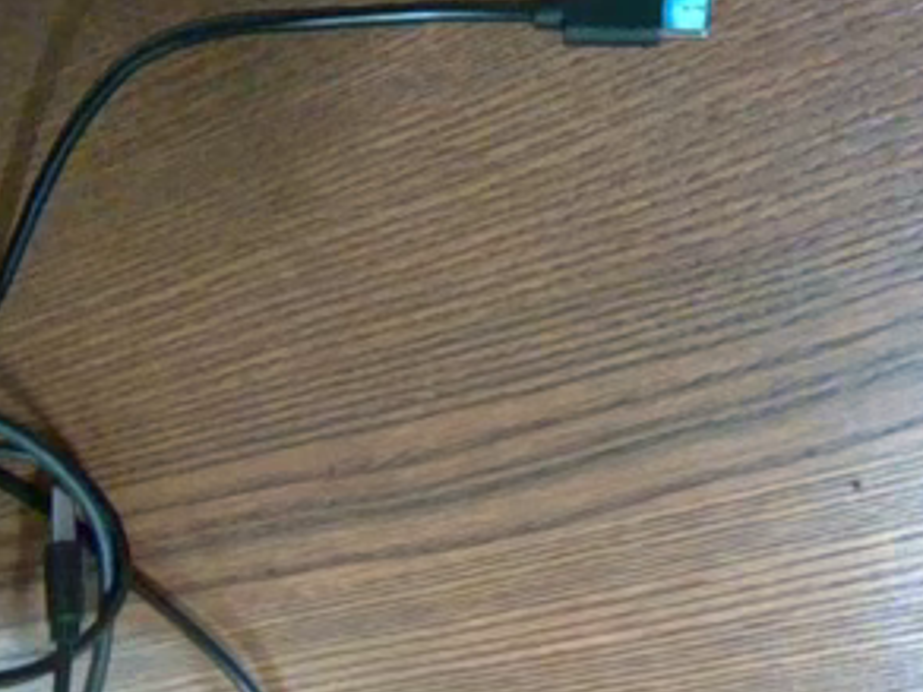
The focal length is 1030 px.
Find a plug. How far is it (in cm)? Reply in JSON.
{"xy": [614, 7], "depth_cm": 16.7}
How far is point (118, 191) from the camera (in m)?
0.205
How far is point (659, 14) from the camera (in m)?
0.166
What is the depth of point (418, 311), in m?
0.196
